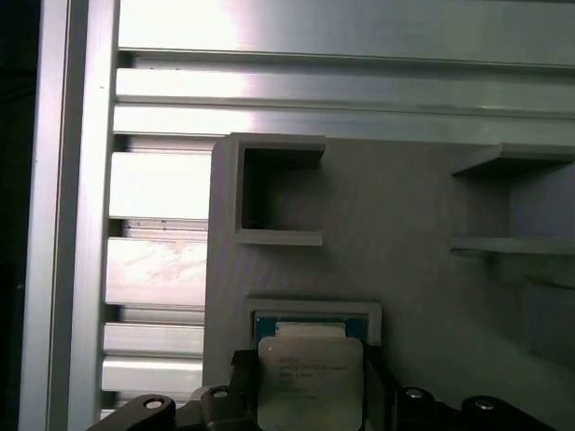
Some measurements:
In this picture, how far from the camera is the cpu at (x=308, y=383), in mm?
Close to 145 mm.

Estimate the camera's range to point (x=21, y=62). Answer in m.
I'd say 1.034 m.

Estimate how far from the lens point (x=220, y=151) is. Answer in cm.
Depth: 16.8 cm.

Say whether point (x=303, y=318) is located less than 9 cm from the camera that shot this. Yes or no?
no

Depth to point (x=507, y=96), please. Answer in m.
Approximately 0.176 m.

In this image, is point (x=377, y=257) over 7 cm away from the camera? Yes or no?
yes

